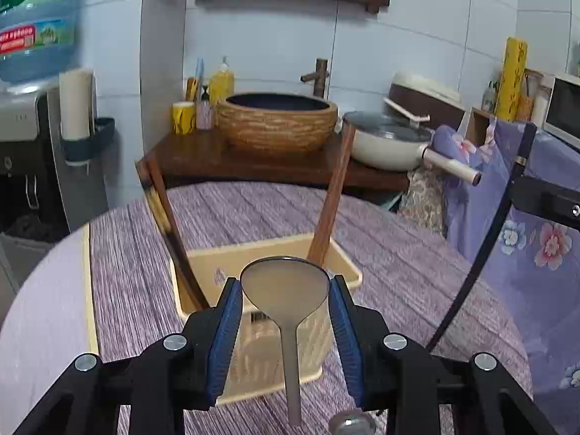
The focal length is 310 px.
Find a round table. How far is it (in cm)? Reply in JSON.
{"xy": [50, 321], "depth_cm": 30.0}
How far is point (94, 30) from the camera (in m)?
0.655
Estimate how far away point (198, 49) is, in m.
1.059
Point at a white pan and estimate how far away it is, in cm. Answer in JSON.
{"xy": [390, 146], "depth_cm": 79.1}
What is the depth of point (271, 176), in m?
0.822
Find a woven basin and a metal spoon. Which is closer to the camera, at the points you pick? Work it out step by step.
Woven basin: pixel (280, 121), depth ≈ 79.2 cm
Metal spoon: pixel (288, 296), depth ≈ 14.3 cm
Depths: 14.3 < 79.2
Answer: metal spoon
